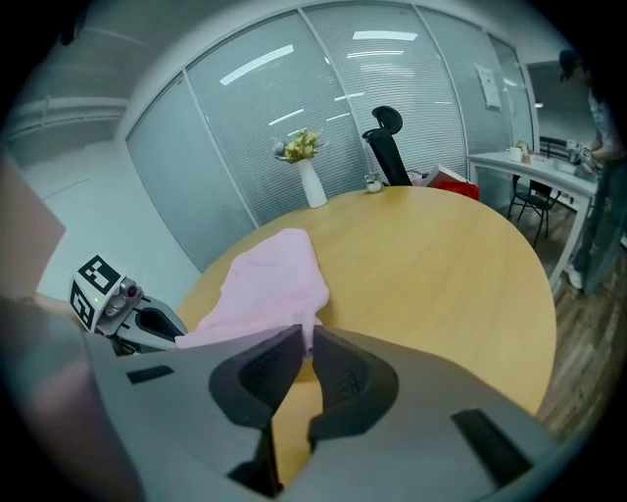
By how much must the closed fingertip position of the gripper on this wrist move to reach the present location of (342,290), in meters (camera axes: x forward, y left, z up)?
(0.120, -0.058, -0.006)

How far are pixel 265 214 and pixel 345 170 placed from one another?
2.530 ft

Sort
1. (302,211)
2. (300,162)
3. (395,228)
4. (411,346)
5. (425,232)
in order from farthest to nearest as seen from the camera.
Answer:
(302,211)
(300,162)
(395,228)
(425,232)
(411,346)

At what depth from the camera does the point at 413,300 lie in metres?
0.16

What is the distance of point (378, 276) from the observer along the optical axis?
0.22 meters

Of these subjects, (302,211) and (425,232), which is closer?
(425,232)

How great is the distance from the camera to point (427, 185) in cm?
66.6

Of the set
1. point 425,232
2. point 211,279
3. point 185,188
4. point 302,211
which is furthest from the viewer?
point 185,188

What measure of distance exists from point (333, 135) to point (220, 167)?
94.3 cm

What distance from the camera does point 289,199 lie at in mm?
1202

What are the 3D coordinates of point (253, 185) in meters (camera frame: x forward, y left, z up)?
(1.135, 0.478, 0.571)

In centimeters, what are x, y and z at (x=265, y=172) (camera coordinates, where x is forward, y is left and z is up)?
(107.9, 36.4, 66.0)

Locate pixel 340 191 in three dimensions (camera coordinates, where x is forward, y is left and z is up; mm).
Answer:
(1156, -252, 513)

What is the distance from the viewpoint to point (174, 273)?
131.8cm

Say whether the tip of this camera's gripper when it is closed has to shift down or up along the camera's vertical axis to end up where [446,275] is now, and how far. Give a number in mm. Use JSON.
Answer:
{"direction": "up", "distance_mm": 22}

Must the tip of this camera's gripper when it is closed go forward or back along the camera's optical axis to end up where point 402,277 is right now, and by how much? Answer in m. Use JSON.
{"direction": "forward", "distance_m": 0.094}

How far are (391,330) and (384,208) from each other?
0.39 meters

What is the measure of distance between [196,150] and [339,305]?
1.58 metres

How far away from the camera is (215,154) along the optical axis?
966 mm

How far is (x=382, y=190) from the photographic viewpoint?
1.947ft

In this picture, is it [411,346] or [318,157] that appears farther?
[318,157]

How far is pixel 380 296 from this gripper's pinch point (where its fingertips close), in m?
0.14

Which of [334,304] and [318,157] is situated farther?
[318,157]

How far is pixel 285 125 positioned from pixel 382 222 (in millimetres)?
1082

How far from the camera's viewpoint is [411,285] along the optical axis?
0.601 ft

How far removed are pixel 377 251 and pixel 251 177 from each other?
3.957 feet

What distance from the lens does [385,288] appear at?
198 mm
